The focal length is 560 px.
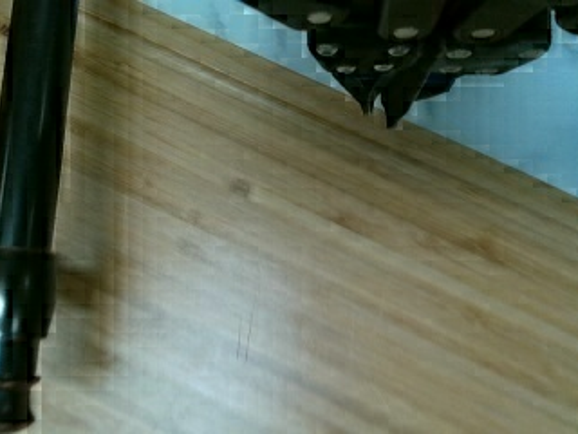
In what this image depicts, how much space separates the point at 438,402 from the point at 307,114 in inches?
5.71

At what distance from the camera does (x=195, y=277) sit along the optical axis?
25.4 cm

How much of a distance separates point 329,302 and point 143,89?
5.29 inches

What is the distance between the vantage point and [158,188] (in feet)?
0.85

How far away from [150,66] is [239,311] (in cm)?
12.5

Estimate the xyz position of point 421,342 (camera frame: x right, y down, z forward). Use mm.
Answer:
(60, 57, 256)

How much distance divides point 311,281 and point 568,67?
0.576ft

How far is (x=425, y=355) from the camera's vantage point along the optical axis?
0.837 ft

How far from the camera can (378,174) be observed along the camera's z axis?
0.878 ft

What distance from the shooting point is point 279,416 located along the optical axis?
0.808ft

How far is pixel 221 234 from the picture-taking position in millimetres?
258

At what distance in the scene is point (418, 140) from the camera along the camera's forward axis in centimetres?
27.2

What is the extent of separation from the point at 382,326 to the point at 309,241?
5.1 cm

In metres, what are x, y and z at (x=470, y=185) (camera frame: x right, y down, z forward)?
(0.087, -0.015, 0.270)

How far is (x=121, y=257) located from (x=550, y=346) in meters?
0.20

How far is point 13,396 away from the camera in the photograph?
0.17m

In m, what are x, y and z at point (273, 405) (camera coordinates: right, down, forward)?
(-0.007, 0.083, 0.247)

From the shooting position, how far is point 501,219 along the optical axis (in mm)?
269

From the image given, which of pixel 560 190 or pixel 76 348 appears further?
pixel 560 190
